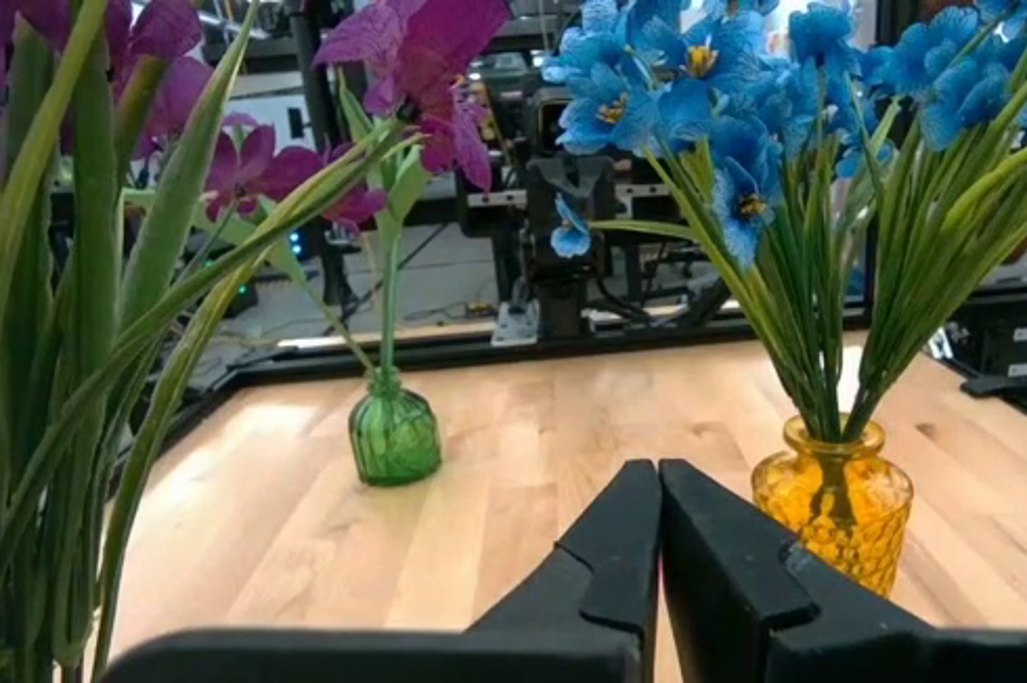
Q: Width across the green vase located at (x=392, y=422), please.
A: about 2.4 inches
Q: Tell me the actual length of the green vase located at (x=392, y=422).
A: about 3.4 inches
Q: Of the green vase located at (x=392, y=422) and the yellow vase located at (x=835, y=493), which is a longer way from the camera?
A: the green vase
